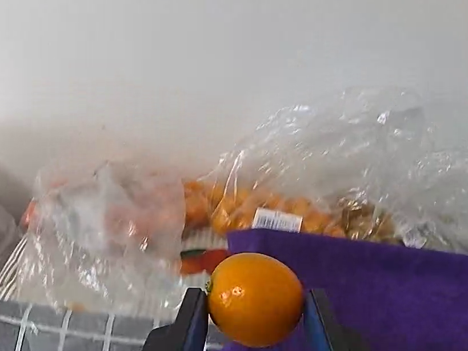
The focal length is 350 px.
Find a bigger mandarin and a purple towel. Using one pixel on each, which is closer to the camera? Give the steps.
Bigger mandarin: at (255, 298), depth: about 10.4 cm
Purple towel: at (452, 318), depth: about 33.1 cm
Comparison: 10.4 < 33.1
Answer: bigger mandarin
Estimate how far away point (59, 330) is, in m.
0.266
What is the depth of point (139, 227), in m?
0.341
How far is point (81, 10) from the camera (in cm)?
36.2
